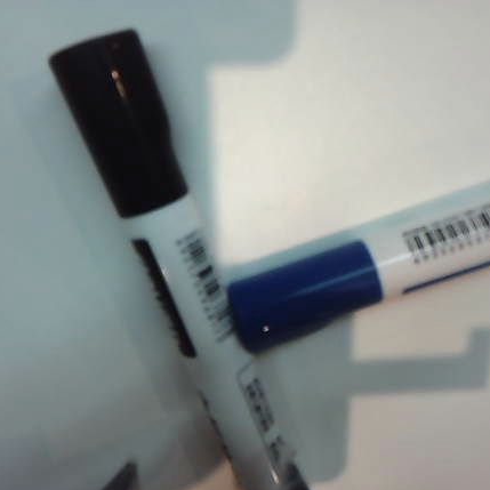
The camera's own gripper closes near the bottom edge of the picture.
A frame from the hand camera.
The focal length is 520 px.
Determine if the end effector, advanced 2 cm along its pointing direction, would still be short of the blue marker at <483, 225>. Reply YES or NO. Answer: YES
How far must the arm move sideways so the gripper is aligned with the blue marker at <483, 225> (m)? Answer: 0.055 m to the right
